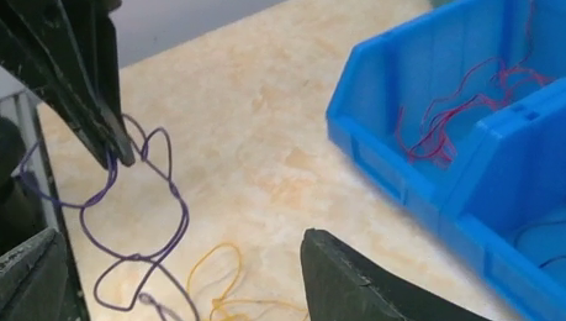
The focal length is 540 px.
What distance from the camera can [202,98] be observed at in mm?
658

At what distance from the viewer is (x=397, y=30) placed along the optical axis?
49.2 cm

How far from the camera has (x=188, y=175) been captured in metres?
0.555

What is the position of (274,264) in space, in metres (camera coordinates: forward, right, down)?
(0.456, -0.009, 0.088)

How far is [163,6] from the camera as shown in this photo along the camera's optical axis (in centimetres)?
78.1

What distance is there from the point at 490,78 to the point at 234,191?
0.282 meters

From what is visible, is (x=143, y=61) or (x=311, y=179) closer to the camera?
(x=311, y=179)

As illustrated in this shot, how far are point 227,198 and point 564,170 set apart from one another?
0.918 feet

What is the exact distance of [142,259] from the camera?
47.8 centimetres

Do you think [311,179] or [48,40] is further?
[311,179]

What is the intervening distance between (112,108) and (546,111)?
0.946ft

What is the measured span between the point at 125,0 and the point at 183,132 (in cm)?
26.6

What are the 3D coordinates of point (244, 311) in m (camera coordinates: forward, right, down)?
(0.426, -0.032, 0.121)

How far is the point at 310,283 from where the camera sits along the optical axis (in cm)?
14.1

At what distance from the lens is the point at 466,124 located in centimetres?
55.0

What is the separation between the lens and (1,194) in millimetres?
454

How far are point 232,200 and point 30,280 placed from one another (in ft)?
1.351

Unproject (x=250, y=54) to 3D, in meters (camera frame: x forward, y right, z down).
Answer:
(0.717, -0.046, -0.141)

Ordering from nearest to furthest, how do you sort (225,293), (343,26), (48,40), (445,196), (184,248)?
(48,40), (445,196), (225,293), (184,248), (343,26)

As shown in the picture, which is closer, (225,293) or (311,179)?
(225,293)

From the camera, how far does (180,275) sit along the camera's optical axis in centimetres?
46.0

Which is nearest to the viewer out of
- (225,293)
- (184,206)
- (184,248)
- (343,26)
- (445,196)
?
(445,196)

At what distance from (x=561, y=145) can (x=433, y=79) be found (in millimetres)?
154
